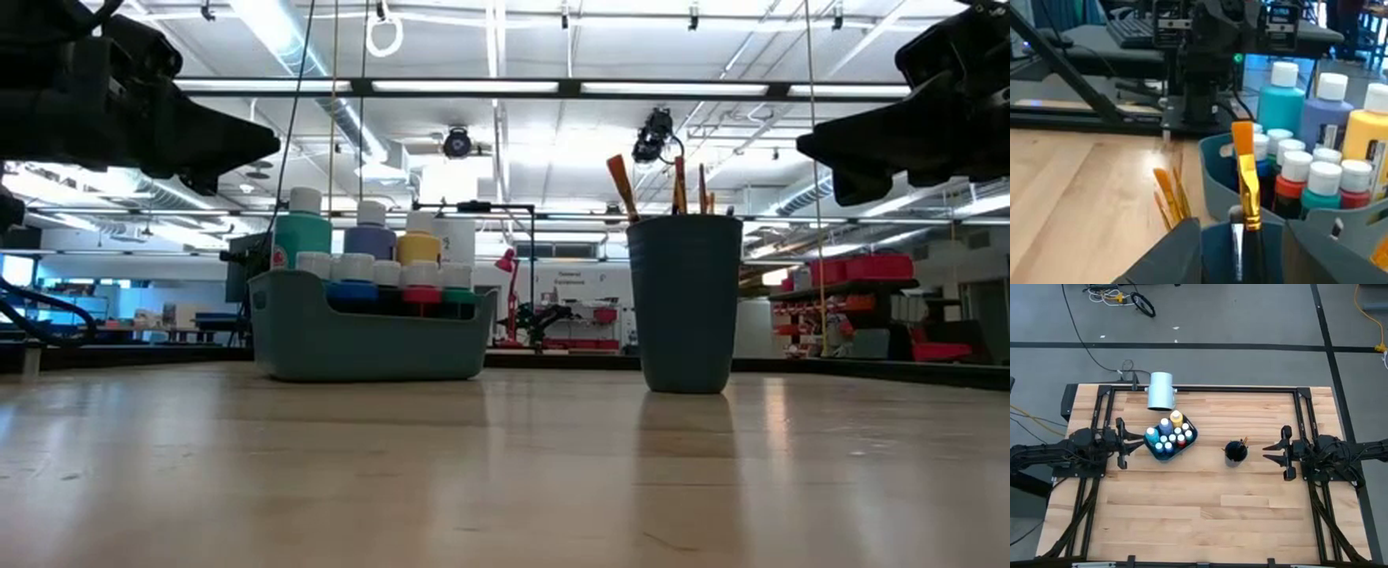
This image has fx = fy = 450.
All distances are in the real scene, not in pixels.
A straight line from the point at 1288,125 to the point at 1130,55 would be 72cm long.
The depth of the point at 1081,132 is 74cm.
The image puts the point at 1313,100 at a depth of 45cm.
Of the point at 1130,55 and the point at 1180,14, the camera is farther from the point at 1130,55.
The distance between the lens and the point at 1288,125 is 49cm.
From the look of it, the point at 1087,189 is 55cm from the camera.
